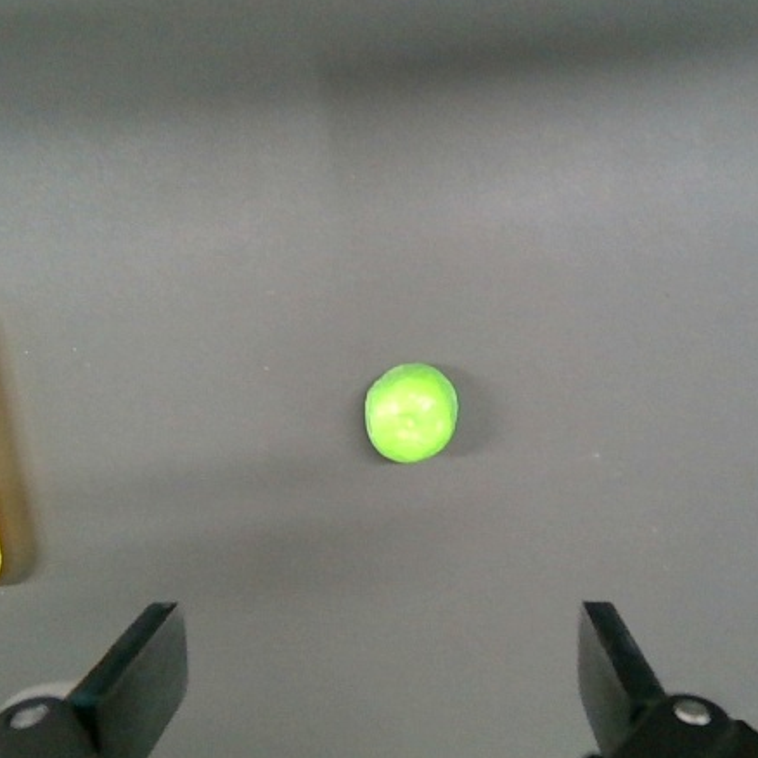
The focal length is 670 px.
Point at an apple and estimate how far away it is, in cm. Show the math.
Location: (409, 414)
Edge pixels: (411, 364), (411, 462)
Size in the image = 462 - 364 = 98 px
True size ≈ 7.6 cm
Depth = focal length × true size / size in the image = 670 × 7.6 / 98 = 52.0 cm
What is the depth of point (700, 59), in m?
0.52
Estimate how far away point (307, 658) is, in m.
0.61
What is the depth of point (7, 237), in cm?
55.3
